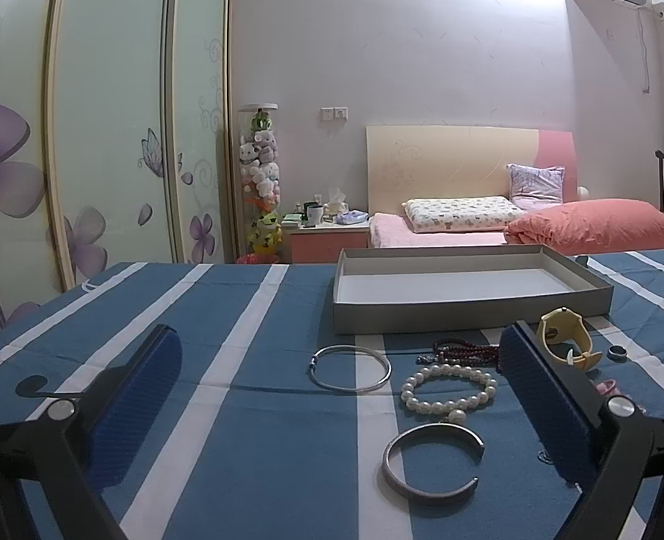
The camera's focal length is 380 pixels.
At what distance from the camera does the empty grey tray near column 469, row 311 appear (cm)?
Approximately 36.9 cm

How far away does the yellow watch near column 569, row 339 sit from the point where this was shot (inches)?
Approximately 12.9 in

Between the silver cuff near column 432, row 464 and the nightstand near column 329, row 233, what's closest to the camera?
The silver cuff

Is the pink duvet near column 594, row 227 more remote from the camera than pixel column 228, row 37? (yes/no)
No

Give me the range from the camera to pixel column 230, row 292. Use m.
Approximately 0.509 m

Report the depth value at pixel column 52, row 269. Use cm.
Approximately 80.0 cm

